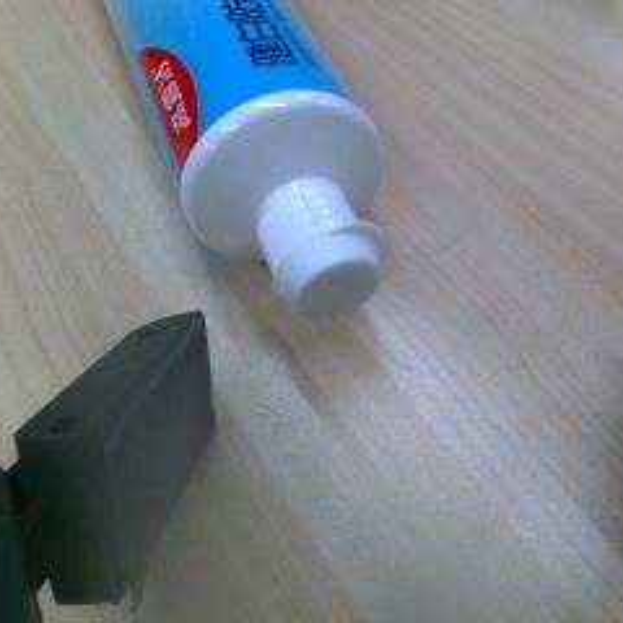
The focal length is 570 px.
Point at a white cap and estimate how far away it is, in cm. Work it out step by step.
Location: (320, 245)
Opposite edges: (268, 196), (365, 300)
Size in the image = √((365 − 268)² + (300 − 196)²) = 142 px
Physical size ≈ 2.5 cm
Distance = focal length × physical size / size in the image = 570 × 2.5 / 142 = 10.0 cm
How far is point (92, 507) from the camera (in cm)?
6.1
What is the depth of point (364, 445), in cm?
10.9
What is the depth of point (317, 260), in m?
0.094
